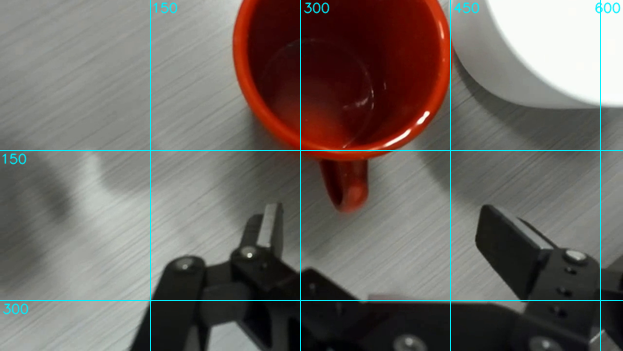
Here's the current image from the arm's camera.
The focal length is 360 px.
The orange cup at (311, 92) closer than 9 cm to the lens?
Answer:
No.
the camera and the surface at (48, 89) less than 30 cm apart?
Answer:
Yes.
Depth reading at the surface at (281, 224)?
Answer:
14.6 cm.
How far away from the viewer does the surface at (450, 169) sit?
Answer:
23.5 cm.
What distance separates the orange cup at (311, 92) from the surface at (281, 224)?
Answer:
10.4 cm.
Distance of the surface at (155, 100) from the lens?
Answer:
21.2 cm.
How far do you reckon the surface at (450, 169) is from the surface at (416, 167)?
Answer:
2.3 cm.
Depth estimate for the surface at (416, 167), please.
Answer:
23.2 cm.
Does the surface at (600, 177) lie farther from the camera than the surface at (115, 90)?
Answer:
Yes.
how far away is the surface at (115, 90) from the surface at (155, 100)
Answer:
2.3 cm.
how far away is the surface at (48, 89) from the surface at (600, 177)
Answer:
35.6 cm.
